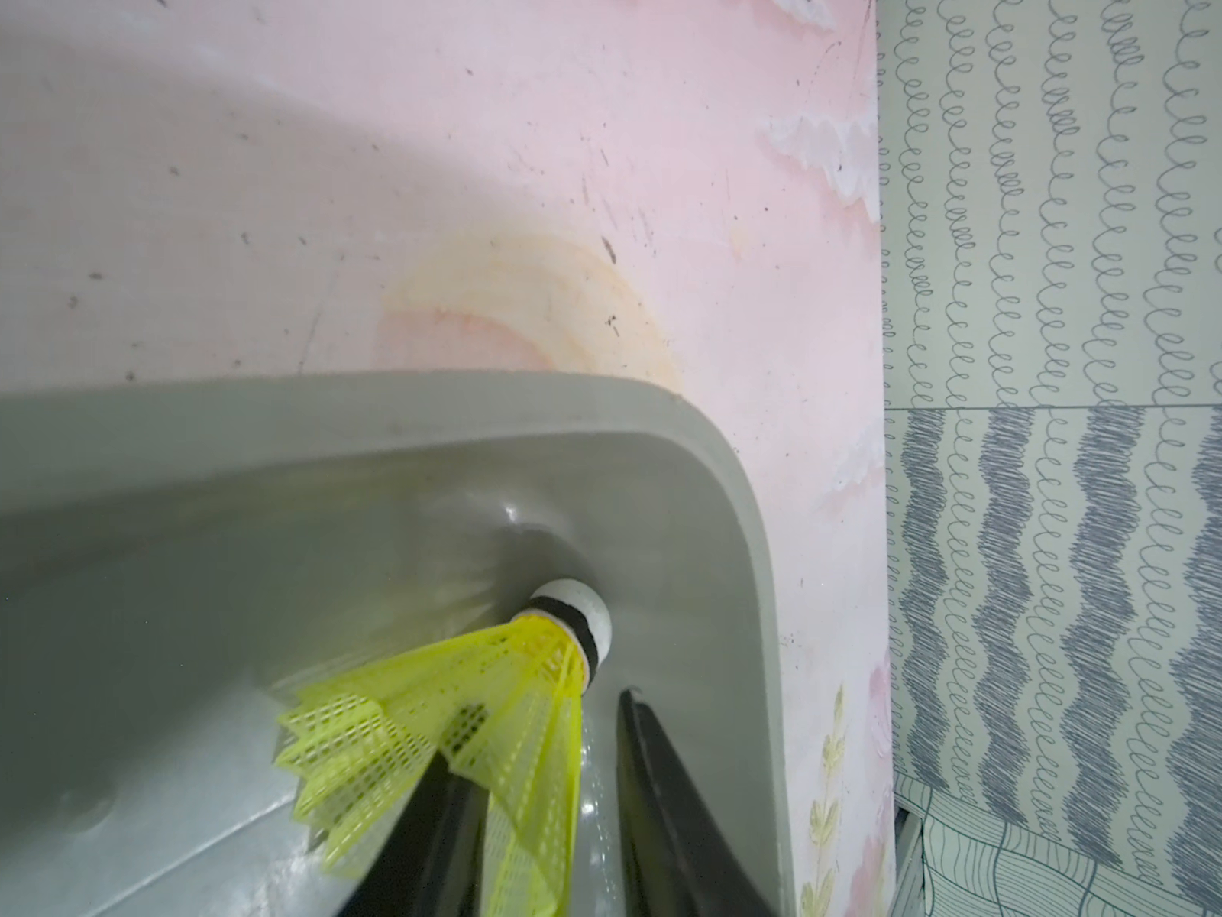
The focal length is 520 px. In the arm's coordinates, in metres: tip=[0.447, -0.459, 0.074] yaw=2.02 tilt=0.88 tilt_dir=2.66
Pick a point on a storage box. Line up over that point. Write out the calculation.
Storage box: pixel (305, 445)
Going straight down, the gripper lands at: (529, 723)
Error right in the image ~ -0.049 m
Error up in the image ~ 0.050 m
Image right, in the arm's axes = (cos(yaw), sin(yaw)) = (cos(2.02), sin(2.02)) = (-0.434, 0.901)
Image up, in the arm's axes = (-sin(yaw), cos(yaw)) = (-0.901, -0.434)
Move = error right * image right + error up * image up = -0.049 * (-0.434, 0.901) + 0.050 * (-0.901, -0.434) = (-0.024, -0.066) m
New position = tip + move = (0.447, -0.459) + (-0.024, -0.066) = (0.423, -0.525) m
Length of the move = sqrt((-0.024)**2 + (-0.066)**2) = 0.070 m
Lined up already (within 0.02 m)? 0.070 >= 0.02, so no
